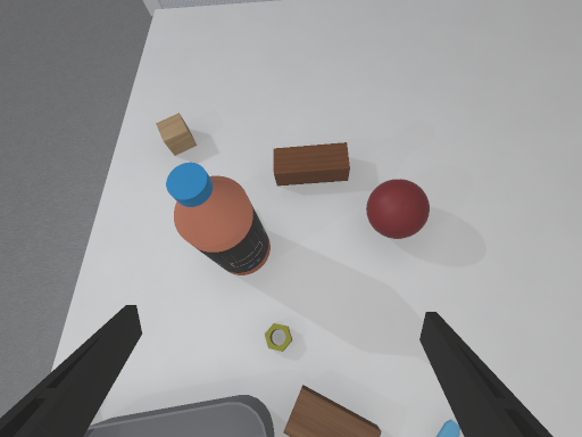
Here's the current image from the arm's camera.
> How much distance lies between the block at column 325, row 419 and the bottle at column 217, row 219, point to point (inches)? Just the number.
8.2
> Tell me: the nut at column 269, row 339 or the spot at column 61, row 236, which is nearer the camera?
nut at column 269, row 339
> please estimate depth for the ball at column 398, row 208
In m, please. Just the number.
0.311
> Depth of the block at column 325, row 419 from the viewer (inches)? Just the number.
11.1
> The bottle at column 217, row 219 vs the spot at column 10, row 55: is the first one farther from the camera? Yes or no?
No.
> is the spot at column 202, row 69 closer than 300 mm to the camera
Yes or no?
No.
